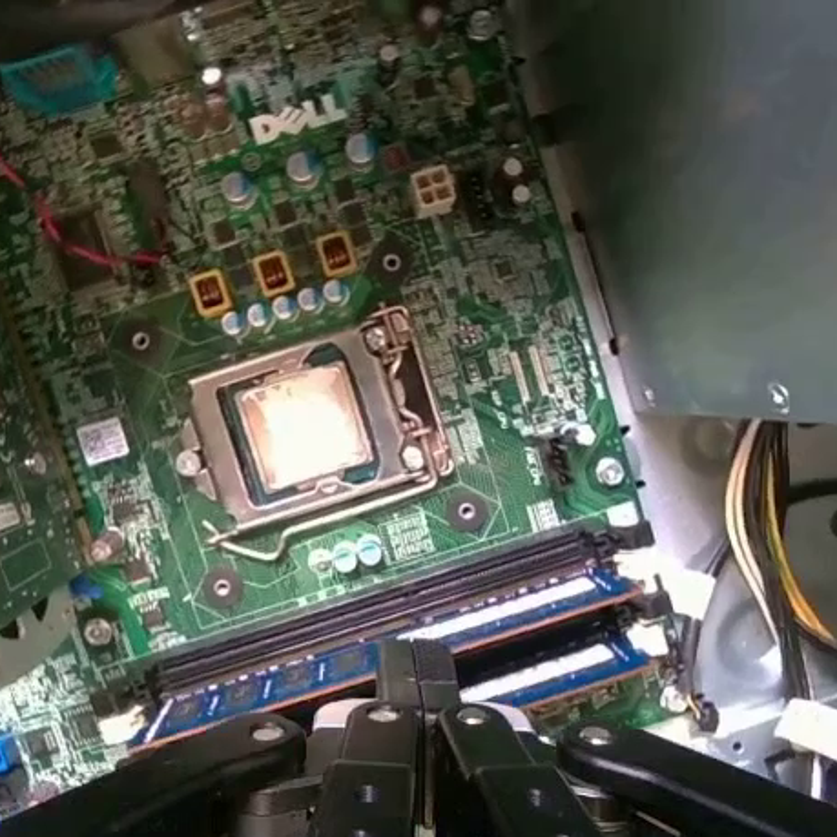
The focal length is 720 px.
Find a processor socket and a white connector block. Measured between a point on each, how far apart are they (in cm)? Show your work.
Processor socket: at (318, 433), depth ~ 20.4 cm
White connector block: at (434, 190), depth ~ 19.4 cm
Gap across the image ~ 7.3 cm
Depth gap = 20.4 - 19.4 = 1.0 cm
Straight-line distance = sqrt(gap across the image**2 + depth gap**2) = sqrt(7.3**2 + 1.0**2) = 7.4 cm
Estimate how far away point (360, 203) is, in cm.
20.5
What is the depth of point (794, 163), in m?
0.120
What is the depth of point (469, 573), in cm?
20.9
